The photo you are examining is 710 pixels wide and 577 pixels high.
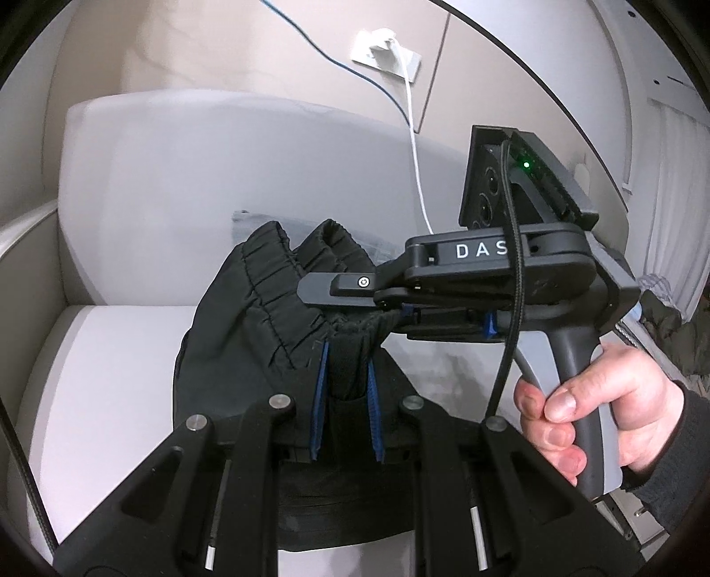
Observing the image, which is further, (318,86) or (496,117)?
(496,117)

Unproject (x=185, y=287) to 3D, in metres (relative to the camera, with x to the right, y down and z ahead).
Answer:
(-0.367, 0.007, 0.533)

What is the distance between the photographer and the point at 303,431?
0.07 metres

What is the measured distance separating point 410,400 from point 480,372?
61.1cm

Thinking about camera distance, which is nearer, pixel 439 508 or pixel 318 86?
pixel 439 508

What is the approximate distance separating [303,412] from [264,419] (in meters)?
0.01

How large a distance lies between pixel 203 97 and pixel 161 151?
0.13 meters

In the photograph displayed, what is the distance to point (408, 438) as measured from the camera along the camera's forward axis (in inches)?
2.61

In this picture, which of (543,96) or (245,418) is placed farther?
(543,96)

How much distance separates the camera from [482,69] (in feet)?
2.12

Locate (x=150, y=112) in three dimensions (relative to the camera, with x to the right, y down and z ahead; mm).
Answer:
(-368, -319, 329)

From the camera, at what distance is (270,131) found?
17.63 inches

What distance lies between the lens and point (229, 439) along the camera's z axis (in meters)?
0.06

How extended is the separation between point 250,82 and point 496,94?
83.9 cm

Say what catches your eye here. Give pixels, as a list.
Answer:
- white sofa seat [102,378]
- sofa armrest [26,249]

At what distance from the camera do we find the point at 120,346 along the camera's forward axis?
1.177ft

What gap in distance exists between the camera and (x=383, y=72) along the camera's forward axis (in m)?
0.59

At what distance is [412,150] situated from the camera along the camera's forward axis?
589 mm
